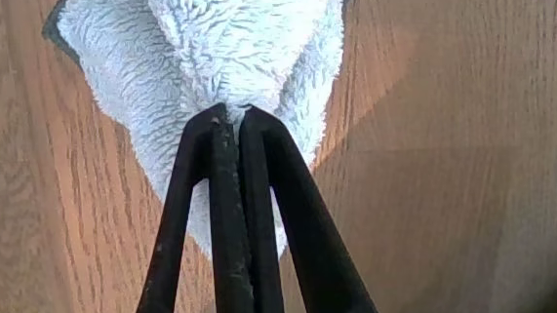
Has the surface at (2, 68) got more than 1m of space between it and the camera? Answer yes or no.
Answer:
no
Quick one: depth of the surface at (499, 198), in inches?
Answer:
21.6in
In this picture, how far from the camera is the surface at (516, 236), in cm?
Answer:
56.6cm
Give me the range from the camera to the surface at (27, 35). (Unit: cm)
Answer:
44.0cm
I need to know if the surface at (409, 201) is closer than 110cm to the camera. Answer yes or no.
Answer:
yes
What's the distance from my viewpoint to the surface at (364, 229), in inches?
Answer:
21.5in
